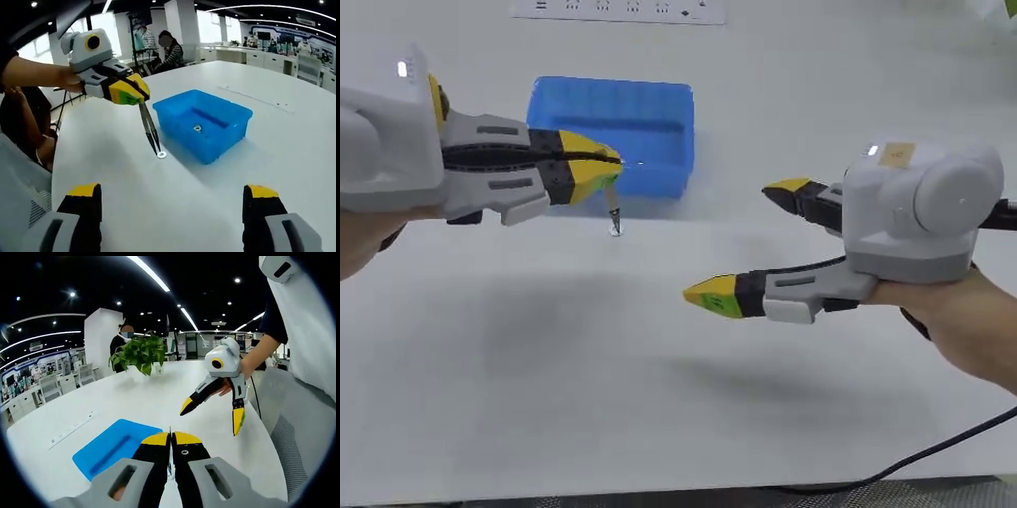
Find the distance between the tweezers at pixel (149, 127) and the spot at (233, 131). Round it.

approx. 0.12 metres

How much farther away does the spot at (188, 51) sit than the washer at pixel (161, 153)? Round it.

approx. 1.92 metres

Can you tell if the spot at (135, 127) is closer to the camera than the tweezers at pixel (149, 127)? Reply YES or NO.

NO

